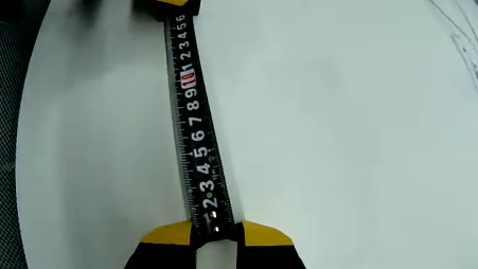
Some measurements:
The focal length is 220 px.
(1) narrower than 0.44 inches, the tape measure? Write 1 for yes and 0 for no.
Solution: 0
